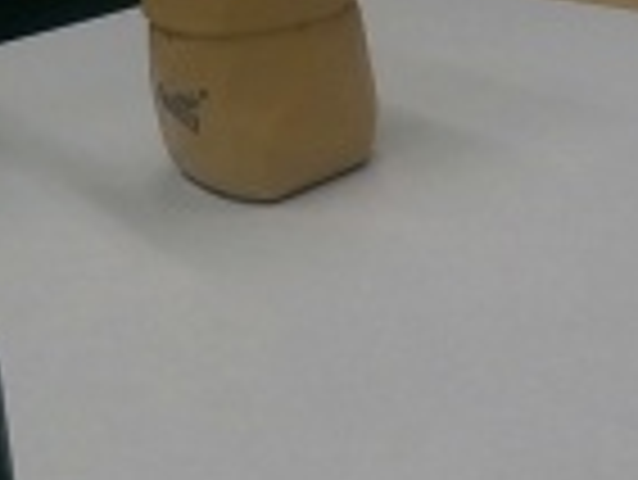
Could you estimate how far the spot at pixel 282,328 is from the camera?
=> 0.264 m
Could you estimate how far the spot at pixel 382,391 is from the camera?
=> 0.231 m
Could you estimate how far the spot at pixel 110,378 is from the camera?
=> 0.254 m
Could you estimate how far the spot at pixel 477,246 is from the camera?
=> 0.290 m
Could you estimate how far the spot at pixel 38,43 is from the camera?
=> 0.593 m
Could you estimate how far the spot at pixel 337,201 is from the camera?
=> 0.334 m
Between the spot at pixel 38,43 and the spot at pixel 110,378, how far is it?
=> 0.385 m
